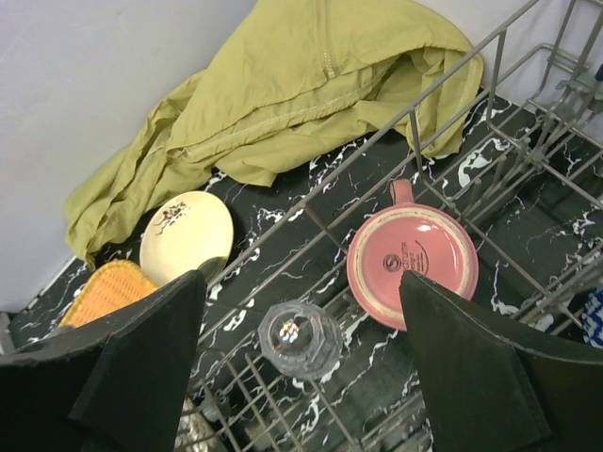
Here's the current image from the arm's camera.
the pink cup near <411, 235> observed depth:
25 centimetres.
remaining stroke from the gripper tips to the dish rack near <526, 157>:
20 centimetres.
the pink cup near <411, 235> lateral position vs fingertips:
7 centimetres to the right.
